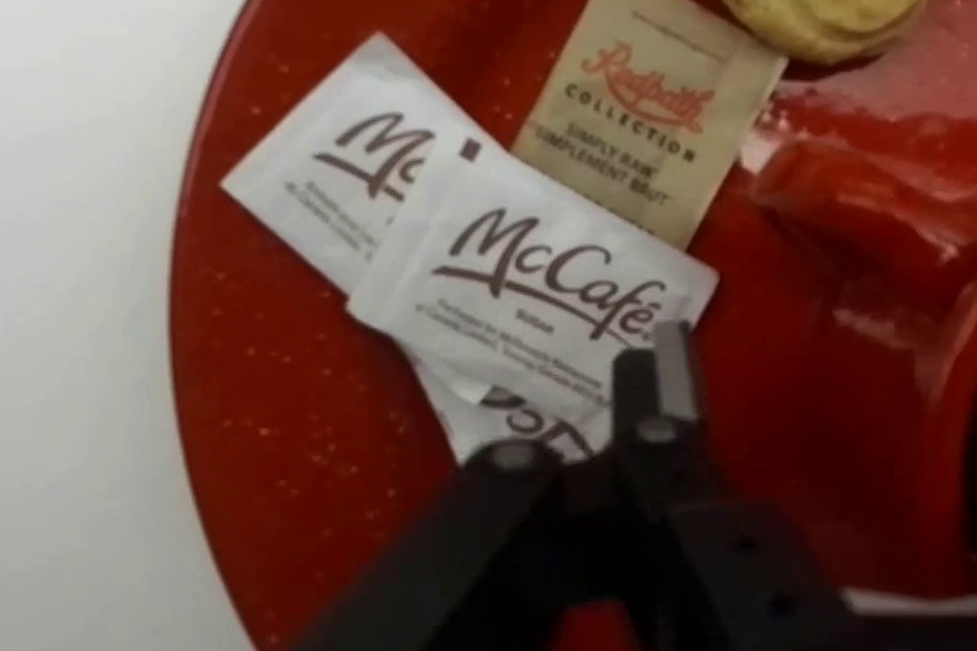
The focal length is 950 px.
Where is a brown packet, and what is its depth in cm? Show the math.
Pixel: (662, 79)
Edges: (595, 201), (700, 8)
Size in the image = √((700 - 595)² + (201 - 8)²) = 220 px
True size ≈ 4.5 cm
Distance from the camera = focal length · true size / size in the image = 950 · 4.5 / 220 = 19.4 cm
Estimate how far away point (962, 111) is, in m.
0.199
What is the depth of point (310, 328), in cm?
18.6
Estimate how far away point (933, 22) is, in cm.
19.9
